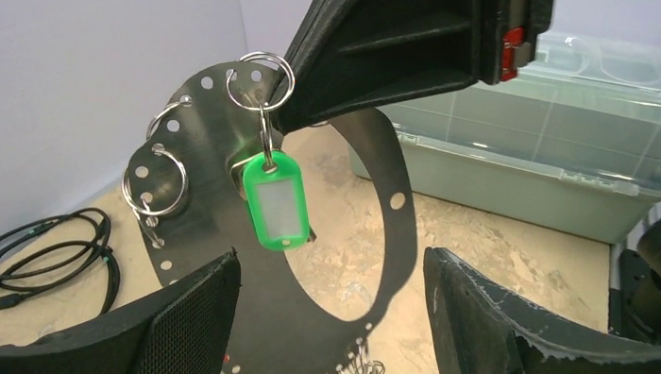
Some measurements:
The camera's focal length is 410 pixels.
When the point at (259, 288) and the point at (480, 346) are compared by distance to the camera, the closer is the point at (480, 346).
From the viewpoint of this photo, the point at (242, 199) is 15.5 centimeters away.
In this image, the depth of the point at (411, 343) is roughly 43.3 centimeters.
